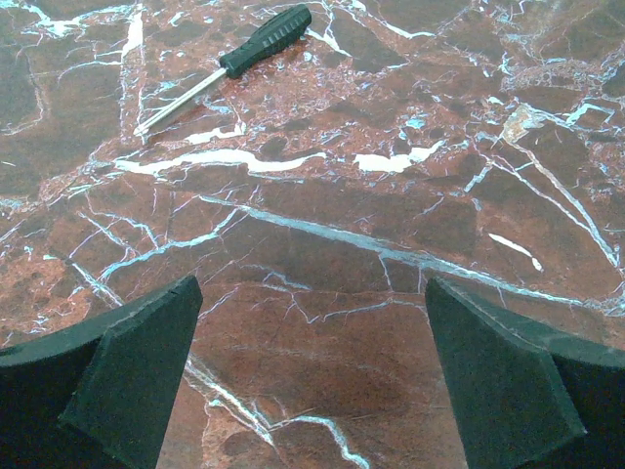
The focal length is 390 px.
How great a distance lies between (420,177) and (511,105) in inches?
3.36

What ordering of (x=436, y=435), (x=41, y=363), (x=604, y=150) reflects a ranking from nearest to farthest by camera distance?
(x=41, y=363) < (x=436, y=435) < (x=604, y=150)

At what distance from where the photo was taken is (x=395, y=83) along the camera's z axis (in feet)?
0.83

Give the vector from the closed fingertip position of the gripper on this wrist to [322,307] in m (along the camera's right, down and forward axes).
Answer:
(0.009, 0.017, 0.043)

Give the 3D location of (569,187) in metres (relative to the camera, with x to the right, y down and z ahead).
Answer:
(0.148, -0.029, 0.220)

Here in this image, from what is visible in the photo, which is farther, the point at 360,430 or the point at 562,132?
the point at 562,132

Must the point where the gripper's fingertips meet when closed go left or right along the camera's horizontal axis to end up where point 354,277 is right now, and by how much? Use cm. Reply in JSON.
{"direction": "right", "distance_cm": 2.6}

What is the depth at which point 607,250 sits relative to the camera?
0.20 meters

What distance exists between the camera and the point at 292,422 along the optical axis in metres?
0.17

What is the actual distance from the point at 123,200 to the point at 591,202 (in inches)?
10.49

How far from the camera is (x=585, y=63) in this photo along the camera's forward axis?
260 millimetres

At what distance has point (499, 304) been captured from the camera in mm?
192

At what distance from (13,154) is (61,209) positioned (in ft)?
0.18

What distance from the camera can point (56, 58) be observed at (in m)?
0.26

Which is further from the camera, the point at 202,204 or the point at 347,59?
the point at 347,59

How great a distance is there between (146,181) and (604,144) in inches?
10.91

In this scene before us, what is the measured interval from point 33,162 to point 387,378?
0.776ft

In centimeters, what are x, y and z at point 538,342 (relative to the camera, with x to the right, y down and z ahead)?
(4.8, 2.3, 8.2)

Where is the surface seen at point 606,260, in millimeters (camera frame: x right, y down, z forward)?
(155, 12, 201)

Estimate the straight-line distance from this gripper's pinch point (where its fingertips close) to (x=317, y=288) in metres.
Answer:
0.05

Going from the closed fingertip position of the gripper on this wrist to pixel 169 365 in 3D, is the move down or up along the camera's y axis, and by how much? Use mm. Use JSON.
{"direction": "down", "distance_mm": 23}

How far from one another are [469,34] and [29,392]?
0.31 metres

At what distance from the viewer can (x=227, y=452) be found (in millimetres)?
165

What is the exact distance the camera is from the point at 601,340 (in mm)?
184

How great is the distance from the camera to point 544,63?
26.0 centimetres

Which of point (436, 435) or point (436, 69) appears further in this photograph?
point (436, 69)

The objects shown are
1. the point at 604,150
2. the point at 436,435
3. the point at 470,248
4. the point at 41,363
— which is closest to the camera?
the point at 41,363
